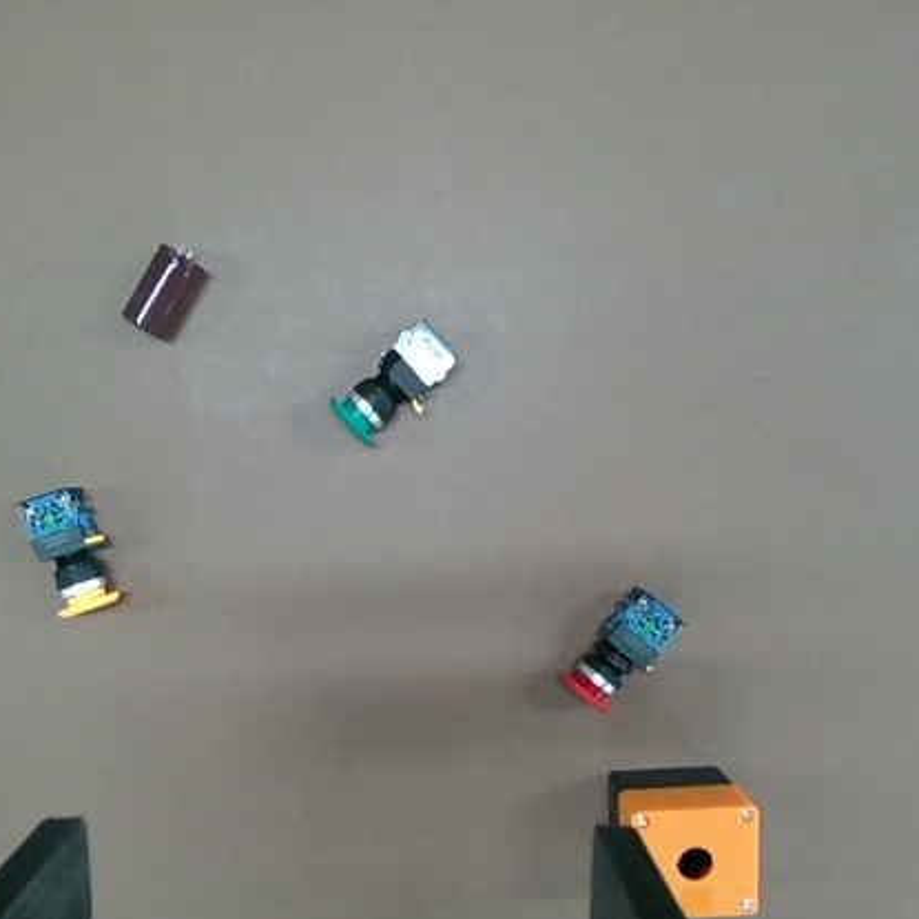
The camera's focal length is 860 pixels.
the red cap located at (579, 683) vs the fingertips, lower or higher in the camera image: Higher.
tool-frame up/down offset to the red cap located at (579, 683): 8.2 cm down.
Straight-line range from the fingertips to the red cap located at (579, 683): 40.4 cm.
